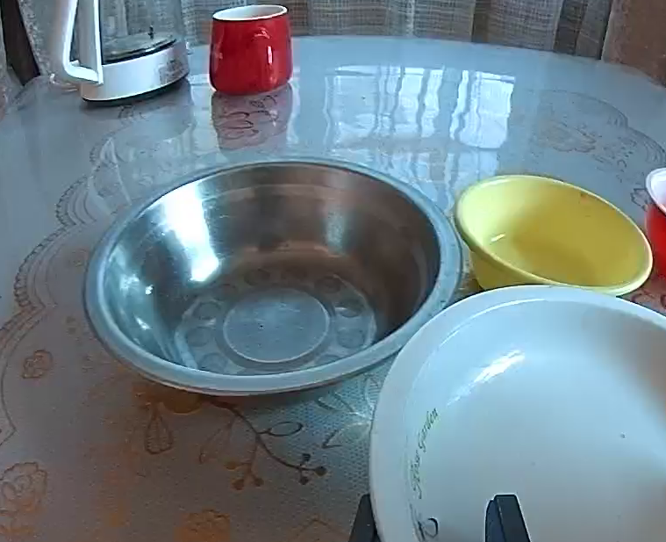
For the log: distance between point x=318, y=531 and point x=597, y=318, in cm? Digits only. 13.0
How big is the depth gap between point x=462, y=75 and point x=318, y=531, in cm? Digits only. 43.3
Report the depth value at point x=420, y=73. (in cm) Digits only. 62.3
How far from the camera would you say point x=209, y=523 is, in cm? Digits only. 19.4
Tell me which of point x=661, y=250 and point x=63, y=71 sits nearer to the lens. point x=661, y=250
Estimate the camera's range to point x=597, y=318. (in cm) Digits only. 16.1
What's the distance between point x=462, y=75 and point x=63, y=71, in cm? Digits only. 45.5
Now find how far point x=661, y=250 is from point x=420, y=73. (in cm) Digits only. 40.2
